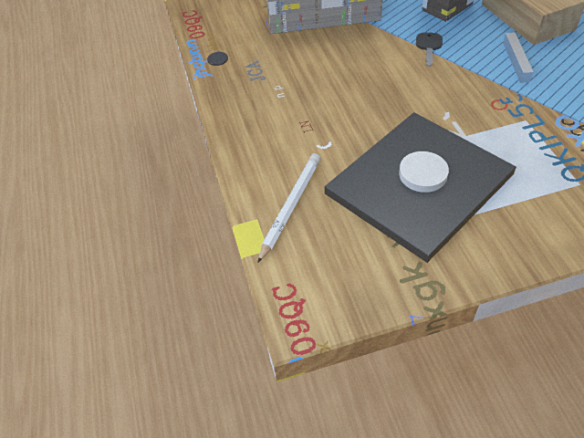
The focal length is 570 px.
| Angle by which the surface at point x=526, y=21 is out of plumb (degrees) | 0° |
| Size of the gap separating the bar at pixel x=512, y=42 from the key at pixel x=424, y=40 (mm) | 61 mm |
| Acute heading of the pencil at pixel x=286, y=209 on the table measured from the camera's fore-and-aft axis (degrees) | 27° |
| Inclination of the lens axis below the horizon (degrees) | 51° |
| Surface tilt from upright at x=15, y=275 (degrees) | 90° |
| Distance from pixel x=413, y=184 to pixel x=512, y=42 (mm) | 223 mm |
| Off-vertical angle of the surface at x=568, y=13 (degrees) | 0° |
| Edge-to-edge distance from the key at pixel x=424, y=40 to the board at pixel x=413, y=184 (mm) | 79 mm |
